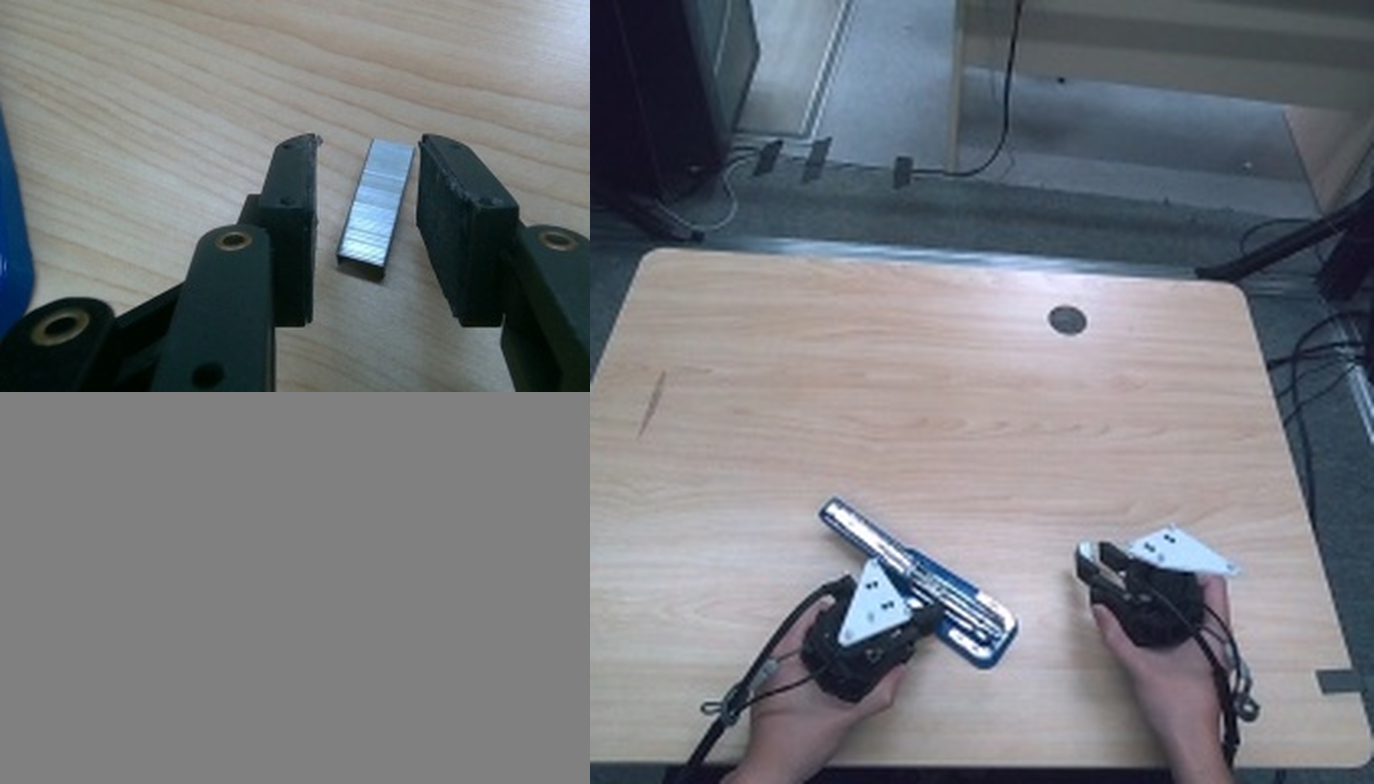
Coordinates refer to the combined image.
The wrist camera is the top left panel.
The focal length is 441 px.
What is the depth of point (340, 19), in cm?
16.9
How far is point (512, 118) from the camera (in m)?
0.136
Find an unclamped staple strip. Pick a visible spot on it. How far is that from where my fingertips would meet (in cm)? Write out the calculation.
Where the fingertips would meet: at (369, 174), depth ≈ 11.2 cm
Unclamped staple strip: at (376, 202), depth ≈ 11.6 cm
Ahead = object depth - fingertip depth = 11.6 - 11.2 = 0.4 cm
Right of the fingertips ≈ 0.2 cm
Down from the fingertips ≈ 0.8 cm
Straight-line distance = √(ahead² + right² + down²) = √(0.4² + 0.2² + 0.8²) = 0.9 cm
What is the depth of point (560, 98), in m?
0.139
